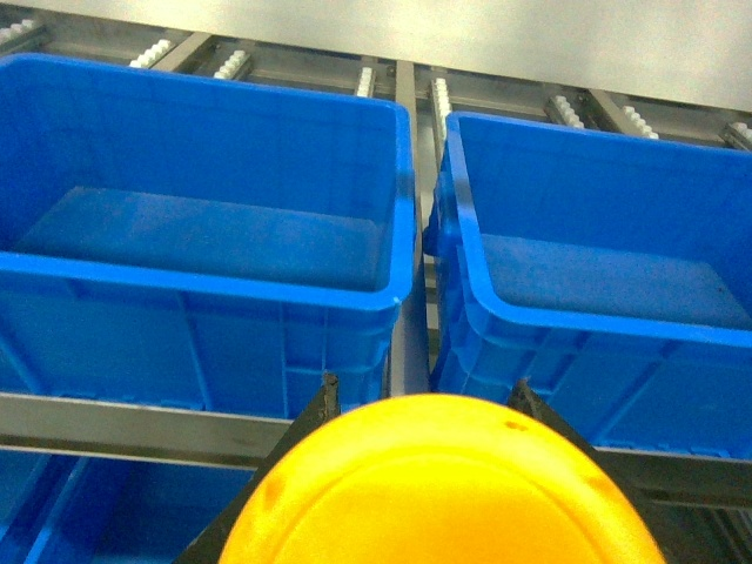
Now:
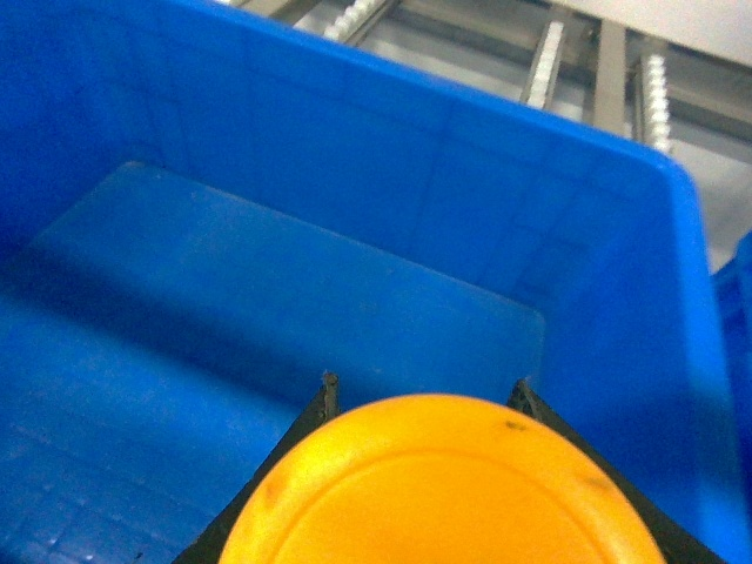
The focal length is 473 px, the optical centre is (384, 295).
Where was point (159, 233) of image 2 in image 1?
[109, 223]
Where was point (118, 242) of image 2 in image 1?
[82, 233]
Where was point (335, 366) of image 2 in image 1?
[247, 270]
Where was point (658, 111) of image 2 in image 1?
[443, 110]
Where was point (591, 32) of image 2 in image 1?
[392, 70]
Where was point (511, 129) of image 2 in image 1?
[311, 105]
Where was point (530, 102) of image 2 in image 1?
hidden
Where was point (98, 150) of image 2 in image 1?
[52, 181]
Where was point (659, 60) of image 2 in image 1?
[442, 81]
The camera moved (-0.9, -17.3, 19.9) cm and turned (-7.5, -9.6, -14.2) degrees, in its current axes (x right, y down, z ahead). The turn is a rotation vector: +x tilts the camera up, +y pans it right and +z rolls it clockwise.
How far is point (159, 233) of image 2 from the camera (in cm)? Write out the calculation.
In image 1: (109, 223)
Lens distortion: small
Corrected for the turn = (109, 223) rotated by (7.5, 9.6, 14.2) degrees = (230, 112)
Disparity in y = 112 − 233 = -121 px
Pixels from centre = 112 − 295 = -183 px
Depth = (focal length × move down − pixels from centre × move ahead) ÷ disparity = (473 × (-17.3) − (-183) × 19.9) ÷ (-121) = (-8182.9 − (-3641.7)) ÷ (-121) = -4541.2 ÷ (-121) = 37.5 cm
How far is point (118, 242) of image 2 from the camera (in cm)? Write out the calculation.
In image 1: (82, 233)
Lens distortion: small
Corrected for the turn = (82, 233) rotated by (7.5, 9.6, 14.2) degrees = (205, 117)
Disparity in y = 117 − 242 = -125 px
Pixels from centre = 117 − 295 = -178 px
Depth = (focal length × move down − pixels from centre × move ahead) ÷ disparity = (473 × (-17.3) − (-178) × 19.9) ÷ (-125) = (-8182.9 − (-3542.2)) ÷ (-125) = -4640.7 ÷ (-125) = 37.1 cm
